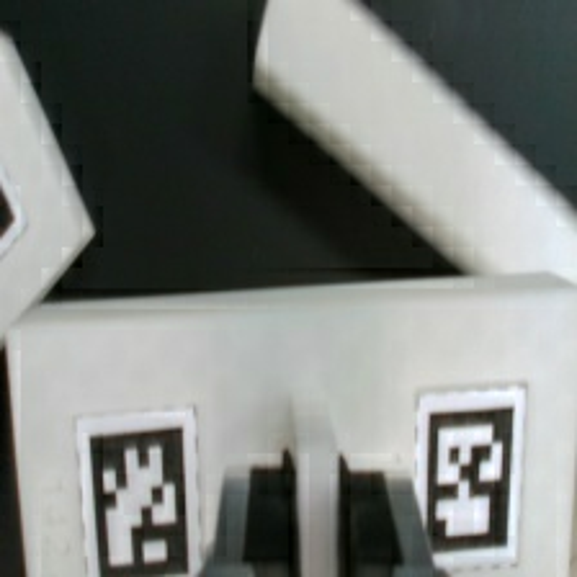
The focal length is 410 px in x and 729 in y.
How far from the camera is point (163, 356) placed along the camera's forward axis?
0.369ft

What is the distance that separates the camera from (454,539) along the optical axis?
12.0cm

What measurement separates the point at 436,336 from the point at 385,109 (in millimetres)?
41

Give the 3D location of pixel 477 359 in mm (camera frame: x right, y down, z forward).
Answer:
(53, 12, 116)

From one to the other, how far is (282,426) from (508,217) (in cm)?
8.0

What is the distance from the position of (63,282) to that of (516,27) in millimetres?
176

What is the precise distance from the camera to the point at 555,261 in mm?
132

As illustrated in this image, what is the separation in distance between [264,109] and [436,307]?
0.073 metres

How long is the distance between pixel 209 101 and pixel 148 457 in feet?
0.237

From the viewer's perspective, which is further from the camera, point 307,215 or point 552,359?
point 307,215

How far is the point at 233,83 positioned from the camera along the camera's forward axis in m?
0.146

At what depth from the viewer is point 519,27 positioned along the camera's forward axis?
0.156 m

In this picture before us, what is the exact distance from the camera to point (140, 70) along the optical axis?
14.2 cm

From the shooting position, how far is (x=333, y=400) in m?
0.116

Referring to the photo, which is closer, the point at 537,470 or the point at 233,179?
the point at 537,470

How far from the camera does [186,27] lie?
143mm

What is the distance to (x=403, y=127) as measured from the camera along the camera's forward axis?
0.123m

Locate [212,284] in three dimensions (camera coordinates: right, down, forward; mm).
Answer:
(-30, 0, 152)

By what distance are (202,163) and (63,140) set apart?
47 millimetres

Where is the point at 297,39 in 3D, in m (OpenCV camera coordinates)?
(0.001, -0.040, 0.118)

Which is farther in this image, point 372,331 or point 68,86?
point 68,86
